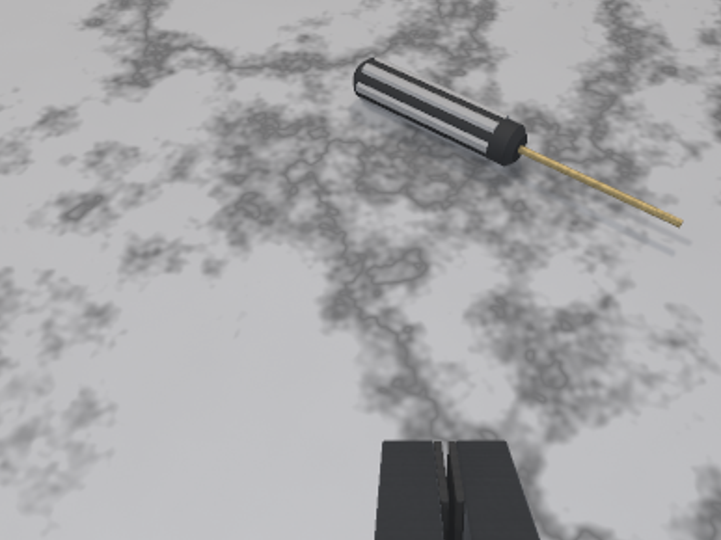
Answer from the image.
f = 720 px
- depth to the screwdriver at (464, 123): 11.2 inches.
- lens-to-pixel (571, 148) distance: 11.7 inches.
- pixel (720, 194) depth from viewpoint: 11.0 inches.
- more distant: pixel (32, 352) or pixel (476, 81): Pixel (476, 81).
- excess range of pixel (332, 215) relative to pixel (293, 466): 2.4 inches.
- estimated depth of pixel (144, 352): 9.6 inches.
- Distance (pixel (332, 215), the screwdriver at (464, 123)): 2.5 inches.
